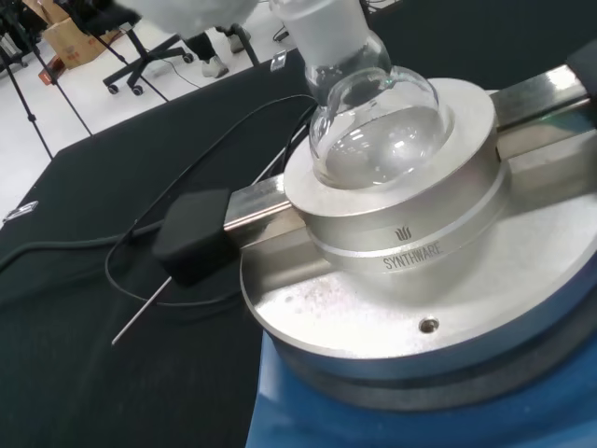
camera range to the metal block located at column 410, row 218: 7 inches
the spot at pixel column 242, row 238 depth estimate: 9 inches
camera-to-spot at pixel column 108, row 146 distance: 28 inches
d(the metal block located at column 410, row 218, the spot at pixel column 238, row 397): 7 inches
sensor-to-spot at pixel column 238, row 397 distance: 12 inches
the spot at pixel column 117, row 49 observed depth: 143 inches
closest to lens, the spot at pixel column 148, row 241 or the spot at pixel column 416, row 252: the spot at pixel column 416, row 252
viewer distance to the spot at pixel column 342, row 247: 8 inches
